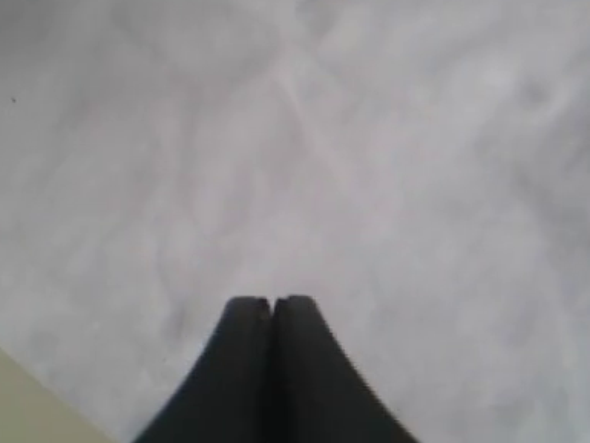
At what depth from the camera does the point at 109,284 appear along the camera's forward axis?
21.5cm

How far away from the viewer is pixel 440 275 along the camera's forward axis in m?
0.190

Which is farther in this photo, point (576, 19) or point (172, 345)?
point (172, 345)

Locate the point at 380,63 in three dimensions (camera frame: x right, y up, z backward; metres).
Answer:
(0.021, 0.039, -0.182)

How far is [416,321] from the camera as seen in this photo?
19.5cm

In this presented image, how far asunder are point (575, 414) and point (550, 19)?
0.093 meters

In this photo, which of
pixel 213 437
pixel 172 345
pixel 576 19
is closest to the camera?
pixel 213 437

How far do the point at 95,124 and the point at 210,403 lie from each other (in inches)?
5.42

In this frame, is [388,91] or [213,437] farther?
[388,91]

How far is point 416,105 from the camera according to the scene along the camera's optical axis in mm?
182

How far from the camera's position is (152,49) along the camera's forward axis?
0.198 m

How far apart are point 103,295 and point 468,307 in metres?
0.100

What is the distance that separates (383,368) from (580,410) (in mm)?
47

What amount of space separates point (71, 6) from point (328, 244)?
9.6cm

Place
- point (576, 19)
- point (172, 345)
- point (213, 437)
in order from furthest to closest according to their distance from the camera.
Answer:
point (172, 345) → point (576, 19) → point (213, 437)

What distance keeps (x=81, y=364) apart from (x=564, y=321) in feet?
0.436

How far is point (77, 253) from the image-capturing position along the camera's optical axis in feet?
0.709

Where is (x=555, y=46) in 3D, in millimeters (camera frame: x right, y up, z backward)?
(59, 40, -171)

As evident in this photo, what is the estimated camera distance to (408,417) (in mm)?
201

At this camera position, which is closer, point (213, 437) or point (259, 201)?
point (213, 437)

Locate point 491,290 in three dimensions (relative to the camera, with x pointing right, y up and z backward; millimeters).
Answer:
(47, -16, -188)

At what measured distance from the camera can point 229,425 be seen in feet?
0.270

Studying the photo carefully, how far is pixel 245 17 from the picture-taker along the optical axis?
189mm
